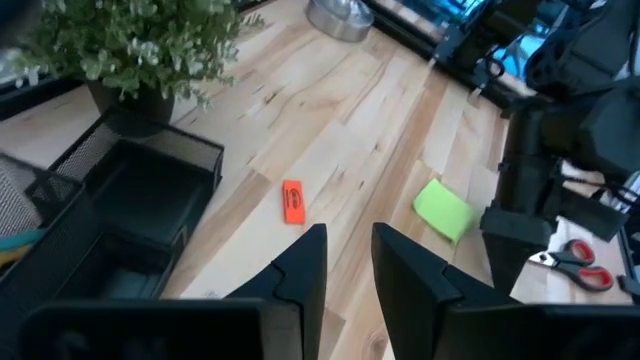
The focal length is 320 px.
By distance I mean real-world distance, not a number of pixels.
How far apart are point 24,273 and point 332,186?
0.276 metres

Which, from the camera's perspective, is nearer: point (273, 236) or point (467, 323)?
point (467, 323)

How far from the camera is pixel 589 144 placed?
25.8cm

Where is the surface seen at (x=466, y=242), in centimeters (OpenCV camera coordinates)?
(18.1, 7.4, 40.6)

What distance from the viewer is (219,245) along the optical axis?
293 mm

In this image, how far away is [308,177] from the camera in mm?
375

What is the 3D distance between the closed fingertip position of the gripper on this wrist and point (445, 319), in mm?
55

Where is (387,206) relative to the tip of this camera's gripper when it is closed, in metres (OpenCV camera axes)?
(0.069, 0.009, 0.284)

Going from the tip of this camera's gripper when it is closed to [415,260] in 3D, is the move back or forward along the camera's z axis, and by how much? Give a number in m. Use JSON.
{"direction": "back", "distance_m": 0.033}

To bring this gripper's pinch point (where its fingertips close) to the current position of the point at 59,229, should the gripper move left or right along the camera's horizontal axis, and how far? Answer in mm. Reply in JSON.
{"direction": "left", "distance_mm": 154}

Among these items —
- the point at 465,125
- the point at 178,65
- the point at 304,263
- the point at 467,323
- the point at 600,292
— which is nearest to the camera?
the point at 467,323

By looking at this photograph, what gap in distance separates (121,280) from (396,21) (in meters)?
0.680

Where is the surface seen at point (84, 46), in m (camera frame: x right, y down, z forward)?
(-0.150, -0.086, 0.202)

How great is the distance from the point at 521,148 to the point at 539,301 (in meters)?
0.200

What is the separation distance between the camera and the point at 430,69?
2.127 feet

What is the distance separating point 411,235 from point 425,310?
1.084 ft

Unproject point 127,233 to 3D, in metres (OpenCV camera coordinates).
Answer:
(-0.138, 0.036, 0.228)

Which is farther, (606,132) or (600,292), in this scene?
(600,292)

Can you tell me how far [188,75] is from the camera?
231mm

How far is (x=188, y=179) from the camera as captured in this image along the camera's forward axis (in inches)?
12.29

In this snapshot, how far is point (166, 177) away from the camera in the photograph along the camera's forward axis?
1.006 feet

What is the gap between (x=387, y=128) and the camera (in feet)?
1.587

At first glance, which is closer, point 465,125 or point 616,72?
point 616,72

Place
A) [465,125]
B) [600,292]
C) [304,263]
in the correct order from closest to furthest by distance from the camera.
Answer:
1. [304,263]
2. [600,292]
3. [465,125]

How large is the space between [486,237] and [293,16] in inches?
18.91

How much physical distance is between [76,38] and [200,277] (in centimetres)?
19.1

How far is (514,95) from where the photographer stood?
0.671m
